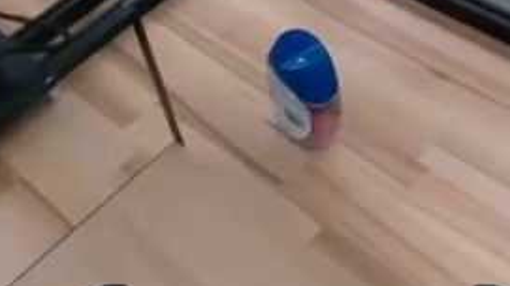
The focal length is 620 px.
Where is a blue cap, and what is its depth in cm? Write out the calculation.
Position in the image: (302, 61)
Opposite edges: (278, 38), (336, 96)
Apparent size = sqrt((336 - 278)^2 + (96 - 38)^2) = 82 px
Real size ≈ 6.3 cm
Distance from the camera = focal length * real size / apparent size = 620 * 6.3 / 82 = 47.6 cm
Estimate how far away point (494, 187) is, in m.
0.480
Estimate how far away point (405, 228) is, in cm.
47.1
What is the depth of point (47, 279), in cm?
43.7
